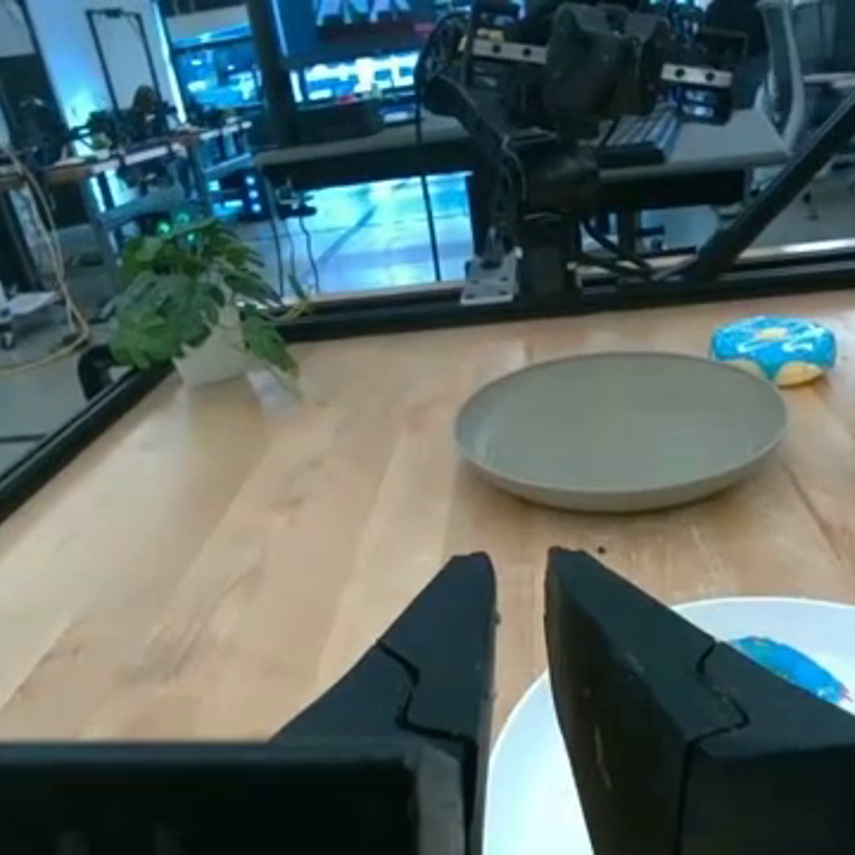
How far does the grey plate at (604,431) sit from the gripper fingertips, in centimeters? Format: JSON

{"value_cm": 39.0}

